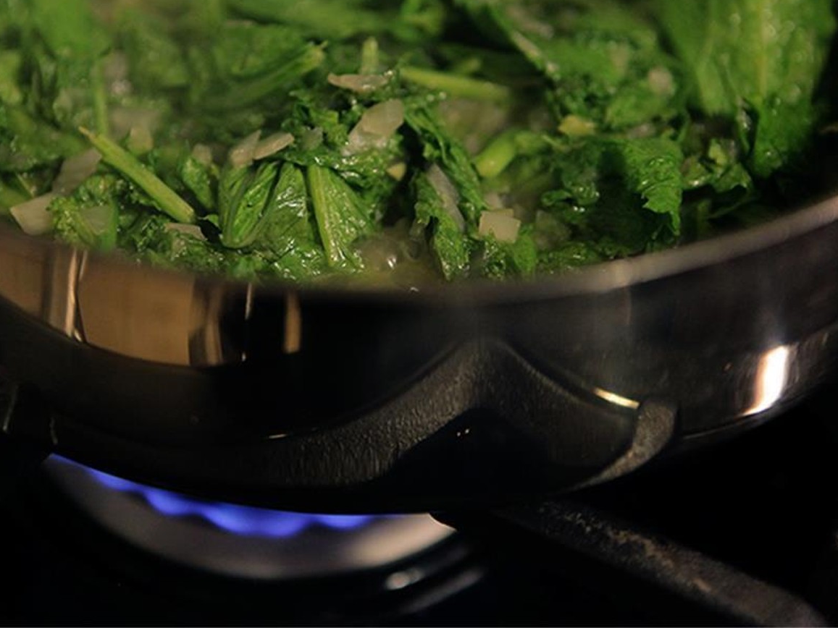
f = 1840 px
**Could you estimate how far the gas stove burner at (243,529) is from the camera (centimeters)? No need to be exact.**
41 centimeters from the camera.

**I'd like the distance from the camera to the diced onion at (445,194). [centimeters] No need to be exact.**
The camera is 41 centimeters from the diced onion at (445,194).

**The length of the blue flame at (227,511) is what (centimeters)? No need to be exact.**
Roughly 7 centimeters at its longest.

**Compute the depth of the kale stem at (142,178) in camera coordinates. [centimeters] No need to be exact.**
Somewhere near 41 centimeters.

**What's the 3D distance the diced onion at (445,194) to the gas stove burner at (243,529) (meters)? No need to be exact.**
0.09 meters

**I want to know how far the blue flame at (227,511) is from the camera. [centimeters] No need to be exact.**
Approximately 41 centimeters.

